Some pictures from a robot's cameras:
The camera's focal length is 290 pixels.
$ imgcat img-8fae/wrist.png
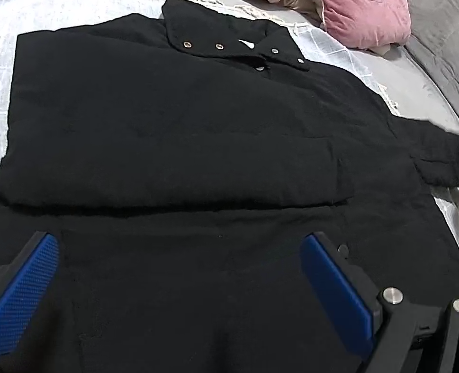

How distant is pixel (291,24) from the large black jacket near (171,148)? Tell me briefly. They're about 541 mm apart.
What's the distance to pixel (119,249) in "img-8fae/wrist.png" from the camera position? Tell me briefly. Somewhere near 173 mm.
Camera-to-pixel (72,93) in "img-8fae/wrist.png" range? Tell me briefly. 204 mm or so.
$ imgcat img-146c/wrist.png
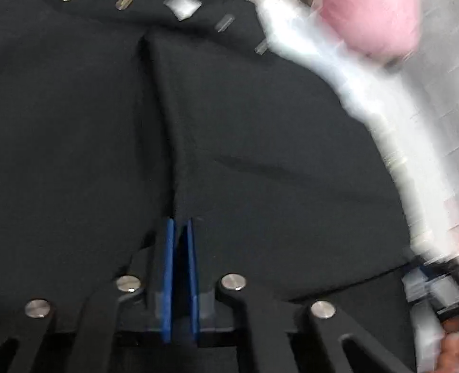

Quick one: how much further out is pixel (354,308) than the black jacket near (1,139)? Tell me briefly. 95 mm more distance.
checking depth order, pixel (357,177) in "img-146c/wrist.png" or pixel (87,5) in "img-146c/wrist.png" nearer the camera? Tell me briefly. The closer one is pixel (87,5) in "img-146c/wrist.png".
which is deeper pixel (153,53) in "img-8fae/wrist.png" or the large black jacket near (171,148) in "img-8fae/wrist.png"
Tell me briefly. My answer is pixel (153,53) in "img-8fae/wrist.png".
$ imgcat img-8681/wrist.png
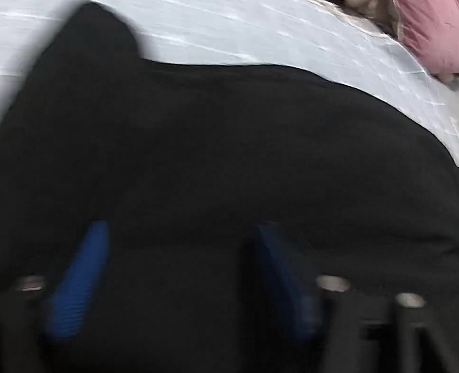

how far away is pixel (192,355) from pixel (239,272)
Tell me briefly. About 38 mm apart.
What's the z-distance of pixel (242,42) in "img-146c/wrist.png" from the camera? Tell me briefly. Depth: 241 mm.
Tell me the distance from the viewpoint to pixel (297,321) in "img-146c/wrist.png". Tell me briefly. 71 mm.
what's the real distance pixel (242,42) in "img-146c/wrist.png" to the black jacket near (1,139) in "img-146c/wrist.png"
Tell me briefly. It's about 215 mm.
